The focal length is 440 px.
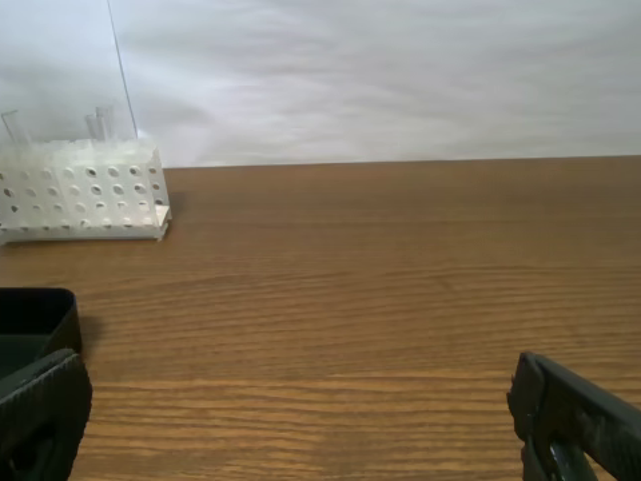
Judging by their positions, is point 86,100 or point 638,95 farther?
point 638,95

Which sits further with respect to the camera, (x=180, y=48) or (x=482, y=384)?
(x=180, y=48)

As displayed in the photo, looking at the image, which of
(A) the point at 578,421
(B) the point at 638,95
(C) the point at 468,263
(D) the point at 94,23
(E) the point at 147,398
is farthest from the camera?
(B) the point at 638,95

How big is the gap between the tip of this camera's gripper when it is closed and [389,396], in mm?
215

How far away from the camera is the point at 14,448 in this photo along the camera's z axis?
0.229ft

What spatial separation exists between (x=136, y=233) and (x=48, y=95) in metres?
0.262

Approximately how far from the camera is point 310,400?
0.946 feet

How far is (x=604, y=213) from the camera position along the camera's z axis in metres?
0.503

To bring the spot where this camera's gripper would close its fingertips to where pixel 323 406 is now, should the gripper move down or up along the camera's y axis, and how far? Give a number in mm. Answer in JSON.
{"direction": "down", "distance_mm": 79}

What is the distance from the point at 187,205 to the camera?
1.701 ft

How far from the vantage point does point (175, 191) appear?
549 millimetres

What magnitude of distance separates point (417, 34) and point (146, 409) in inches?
19.91

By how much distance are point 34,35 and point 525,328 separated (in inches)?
24.70

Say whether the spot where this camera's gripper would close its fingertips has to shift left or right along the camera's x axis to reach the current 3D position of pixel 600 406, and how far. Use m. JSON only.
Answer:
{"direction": "right", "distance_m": 0.049}

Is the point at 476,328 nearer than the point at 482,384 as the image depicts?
No

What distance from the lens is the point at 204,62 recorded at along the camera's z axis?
54.7cm

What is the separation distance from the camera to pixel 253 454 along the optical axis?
25.5cm

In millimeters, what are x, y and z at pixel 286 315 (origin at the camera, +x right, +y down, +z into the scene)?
(-28, 62, 357)

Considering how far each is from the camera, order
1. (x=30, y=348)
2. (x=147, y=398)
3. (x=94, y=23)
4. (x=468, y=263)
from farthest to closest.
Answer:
1. (x=94, y=23)
2. (x=468, y=263)
3. (x=30, y=348)
4. (x=147, y=398)

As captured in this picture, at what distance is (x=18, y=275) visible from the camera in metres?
0.402

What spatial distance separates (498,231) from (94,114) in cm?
52.7

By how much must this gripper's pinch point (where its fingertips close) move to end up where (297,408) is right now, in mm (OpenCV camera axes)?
(-11, 80, 186)

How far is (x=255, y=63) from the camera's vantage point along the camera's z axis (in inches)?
21.72

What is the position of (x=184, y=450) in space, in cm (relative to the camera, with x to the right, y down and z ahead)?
(-8.2, 12.7, 25.6)

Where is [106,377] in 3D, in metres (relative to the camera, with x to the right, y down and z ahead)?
(-0.153, 0.098, 0.302)

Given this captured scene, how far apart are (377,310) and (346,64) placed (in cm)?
34.2

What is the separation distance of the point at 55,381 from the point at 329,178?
518mm
